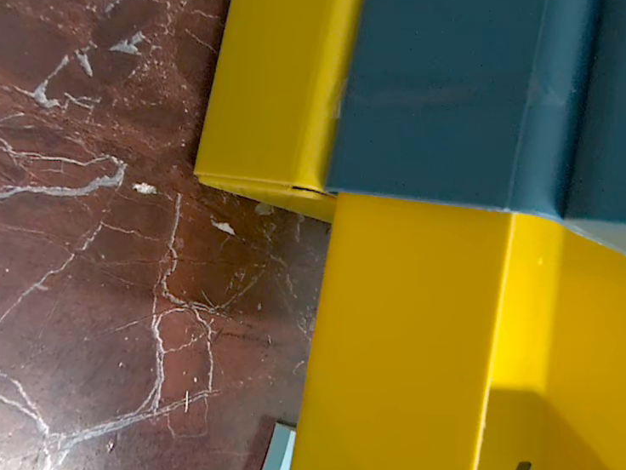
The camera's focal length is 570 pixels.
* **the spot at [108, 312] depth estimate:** 23.2 cm
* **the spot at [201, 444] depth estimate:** 28.2 cm
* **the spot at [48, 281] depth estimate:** 21.0 cm
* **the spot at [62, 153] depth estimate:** 20.7 cm
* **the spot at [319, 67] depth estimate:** 20.7 cm
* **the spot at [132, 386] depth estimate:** 24.6 cm
